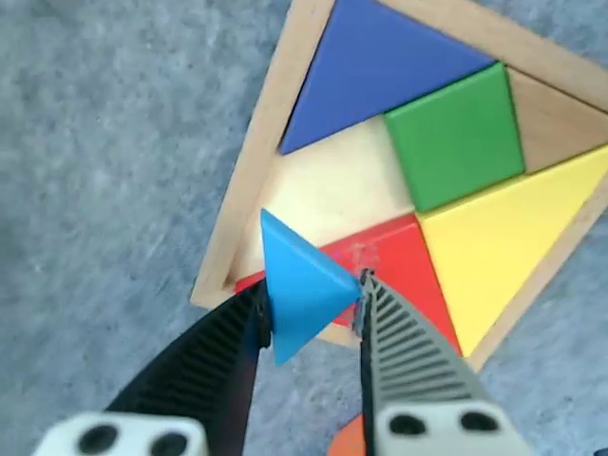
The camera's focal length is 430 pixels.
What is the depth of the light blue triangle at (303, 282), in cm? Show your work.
Real span ≈ 2.4 cm
Edge pixels: (266, 287), (353, 277)
Apparent span = sqrt((353 - 266)^2 + (287 - 277)^2) = 88 px
Depth = focal length * real span / apparent span = 430 * 2.4 / 88 = 11.7 cm
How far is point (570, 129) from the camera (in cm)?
13.1
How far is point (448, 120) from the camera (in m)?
0.127
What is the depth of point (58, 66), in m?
0.126
